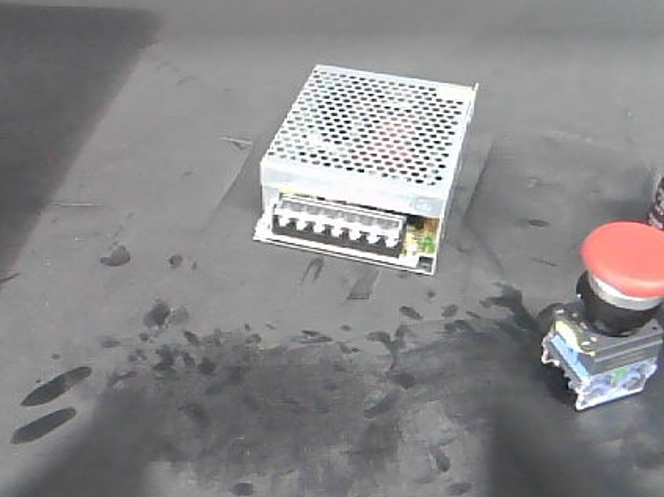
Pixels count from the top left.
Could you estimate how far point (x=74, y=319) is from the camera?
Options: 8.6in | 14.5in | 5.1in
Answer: 14.5in
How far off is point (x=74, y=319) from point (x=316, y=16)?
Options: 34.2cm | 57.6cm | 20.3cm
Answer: 34.2cm
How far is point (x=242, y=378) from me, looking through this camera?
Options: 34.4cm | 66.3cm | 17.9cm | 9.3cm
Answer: 34.4cm
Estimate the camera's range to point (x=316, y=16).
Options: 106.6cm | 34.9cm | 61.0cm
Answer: 61.0cm
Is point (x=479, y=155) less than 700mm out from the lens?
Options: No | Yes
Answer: Yes
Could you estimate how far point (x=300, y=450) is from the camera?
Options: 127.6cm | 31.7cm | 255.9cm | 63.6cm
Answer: 31.7cm
